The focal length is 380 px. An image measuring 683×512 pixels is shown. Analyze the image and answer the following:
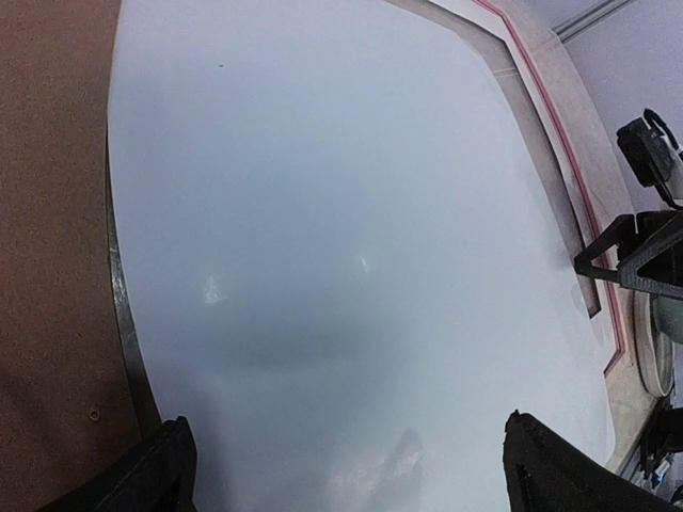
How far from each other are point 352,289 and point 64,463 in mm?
128

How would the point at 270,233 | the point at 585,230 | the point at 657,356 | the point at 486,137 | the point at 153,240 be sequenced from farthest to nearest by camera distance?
the point at 657,356 → the point at 585,230 → the point at 486,137 → the point at 270,233 → the point at 153,240

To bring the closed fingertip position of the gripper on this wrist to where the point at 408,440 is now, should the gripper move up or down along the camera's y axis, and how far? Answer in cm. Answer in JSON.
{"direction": "down", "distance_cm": 2.9}

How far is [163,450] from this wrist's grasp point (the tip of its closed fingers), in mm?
49

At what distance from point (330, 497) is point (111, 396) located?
88 mm

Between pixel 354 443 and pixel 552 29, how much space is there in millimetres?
886

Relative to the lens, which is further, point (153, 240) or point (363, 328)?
point (363, 328)

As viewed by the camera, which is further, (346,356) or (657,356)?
(657,356)

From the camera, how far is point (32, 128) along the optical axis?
0.100 m

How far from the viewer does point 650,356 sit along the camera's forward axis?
1.154 ft

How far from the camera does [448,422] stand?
16.4 centimetres

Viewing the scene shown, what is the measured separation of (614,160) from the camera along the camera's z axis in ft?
1.757

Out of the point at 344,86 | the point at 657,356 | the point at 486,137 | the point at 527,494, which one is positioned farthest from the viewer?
the point at 657,356

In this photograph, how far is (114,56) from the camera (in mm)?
125

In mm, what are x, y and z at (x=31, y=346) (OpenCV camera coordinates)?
(-97, 28, 87)

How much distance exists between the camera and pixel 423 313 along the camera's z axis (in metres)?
0.174

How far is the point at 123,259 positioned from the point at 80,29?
10.9 centimetres

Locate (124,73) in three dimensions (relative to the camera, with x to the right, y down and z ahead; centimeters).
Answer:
(-9.2, -7.8, 12.8)

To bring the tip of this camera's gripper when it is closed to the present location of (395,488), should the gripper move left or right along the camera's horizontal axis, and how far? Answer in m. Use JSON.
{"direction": "right", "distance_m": 0.021}

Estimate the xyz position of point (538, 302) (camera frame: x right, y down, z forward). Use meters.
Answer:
(0.134, 0.032, 0.234)

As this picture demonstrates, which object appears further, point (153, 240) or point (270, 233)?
point (270, 233)

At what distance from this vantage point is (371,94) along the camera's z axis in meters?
0.200

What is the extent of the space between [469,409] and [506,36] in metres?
0.411

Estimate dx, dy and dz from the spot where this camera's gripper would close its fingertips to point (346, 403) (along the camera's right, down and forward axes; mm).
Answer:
(0, 7, 46)

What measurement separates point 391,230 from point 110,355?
5.13 inches

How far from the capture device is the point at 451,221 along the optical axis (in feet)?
0.670

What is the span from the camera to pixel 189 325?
0.393ft
